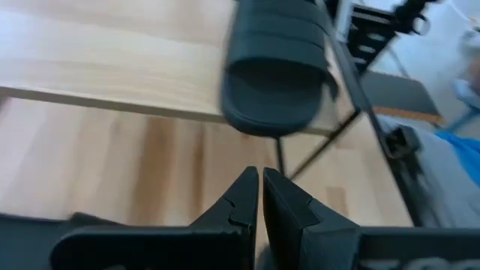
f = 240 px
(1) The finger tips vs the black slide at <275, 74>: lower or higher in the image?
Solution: Lower
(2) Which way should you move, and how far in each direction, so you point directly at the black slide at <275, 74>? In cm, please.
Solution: Right: 1.8 centimetres, then up: 3.5 centimetres
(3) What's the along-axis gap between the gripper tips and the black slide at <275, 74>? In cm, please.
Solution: 11.4 centimetres
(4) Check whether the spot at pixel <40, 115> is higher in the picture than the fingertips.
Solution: Yes
